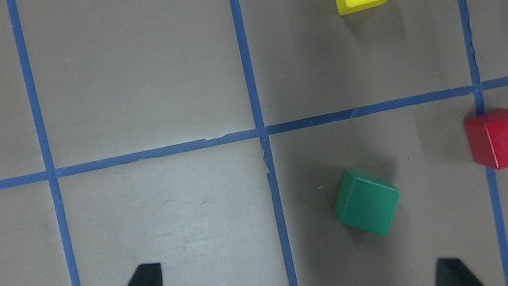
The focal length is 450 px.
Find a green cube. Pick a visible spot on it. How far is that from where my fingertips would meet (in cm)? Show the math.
Where the fingertips would meet: at (295, 270), depth: about 16.0 cm
Green cube: at (366, 204), depth: about 44.9 cm
Ahead = object depth - fingertip depth = 44.9 - 16.0 = 28.9 cm
Right of the fingertips: about 9.3 cm
Down from the fingertips: about 3.9 cm
Straight-line distance = sqrt(ahead^2 + right^2 + down^2) = sqrt(28.9^2 + 9.3^2 + 3.9^2) = 30.6 cm
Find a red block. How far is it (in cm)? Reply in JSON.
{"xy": [503, 139], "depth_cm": 44.6}
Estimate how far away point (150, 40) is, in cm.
48.9
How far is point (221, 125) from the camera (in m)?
0.49
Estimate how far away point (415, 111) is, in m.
0.49
